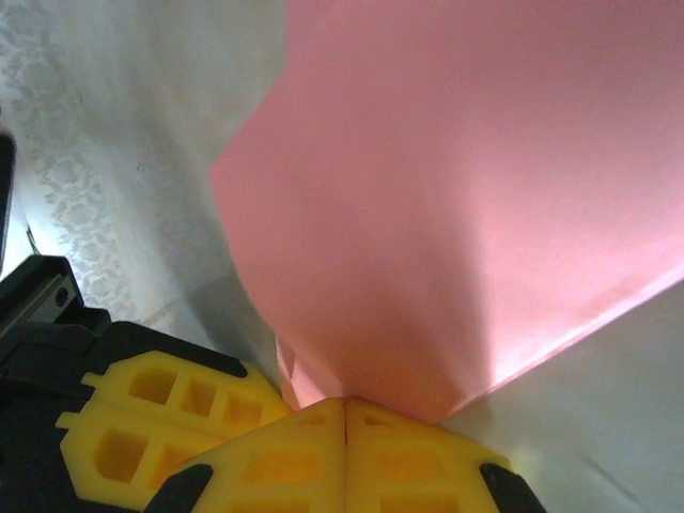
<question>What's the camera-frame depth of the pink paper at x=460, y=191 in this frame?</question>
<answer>It's roughly 57 millimeters from the lens.</answer>
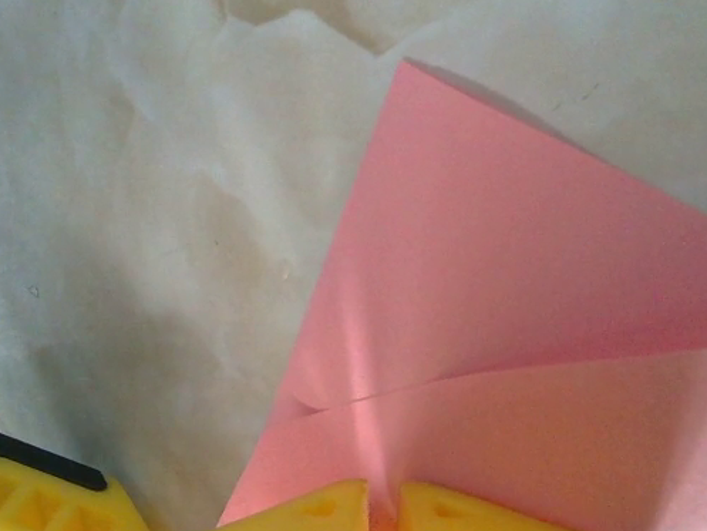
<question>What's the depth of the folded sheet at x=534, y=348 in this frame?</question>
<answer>It's roughly 72 millimeters from the lens.</answer>
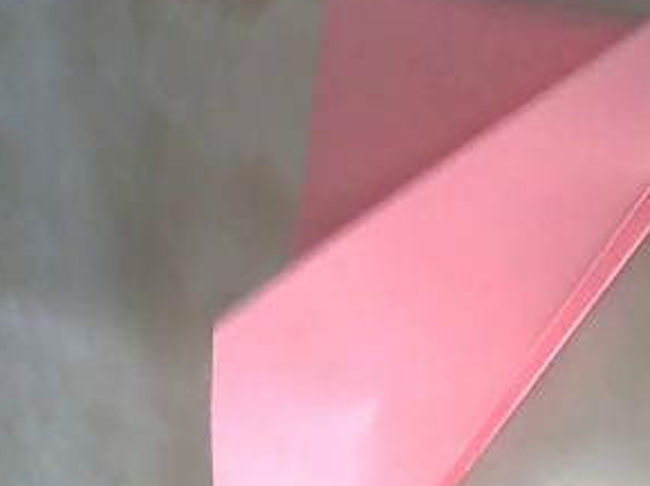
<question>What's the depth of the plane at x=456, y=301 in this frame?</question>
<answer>It's roughly 153 millimeters from the lens.</answer>
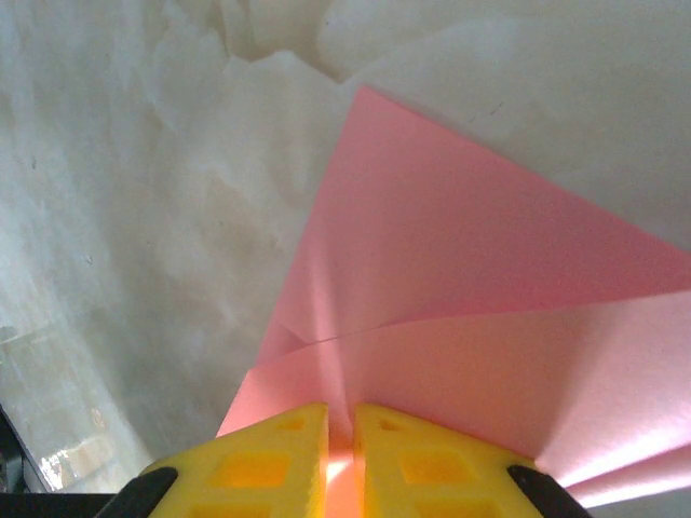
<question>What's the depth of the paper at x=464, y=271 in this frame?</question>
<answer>It's roughly 72 millimeters from the lens.</answer>
